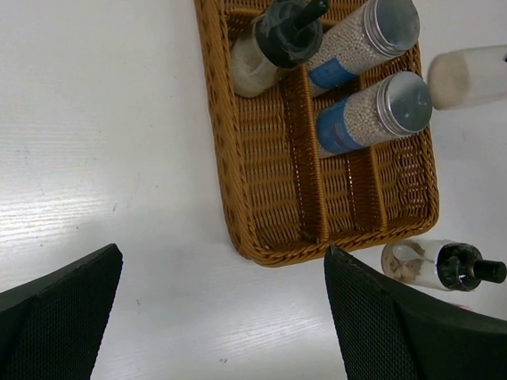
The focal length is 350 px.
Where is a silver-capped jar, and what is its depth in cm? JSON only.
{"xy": [393, 109], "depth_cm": 31.3}
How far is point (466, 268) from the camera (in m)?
0.408
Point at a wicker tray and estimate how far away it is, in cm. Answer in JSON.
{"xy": [292, 204], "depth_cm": 44.0}
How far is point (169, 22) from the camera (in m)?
0.395
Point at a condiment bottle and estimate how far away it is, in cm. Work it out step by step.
Location: (282, 37)
Edge pixels: (254, 20), (299, 63)
Span in the image = sqrt((299 - 254)**2 + (63 - 20)**2) = 62 px
Actual span ~ 5.9 cm
Depth = focal length * actual span / span in the image = 350 * 5.9 / 62 = 33.3 cm
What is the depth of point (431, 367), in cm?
6.6
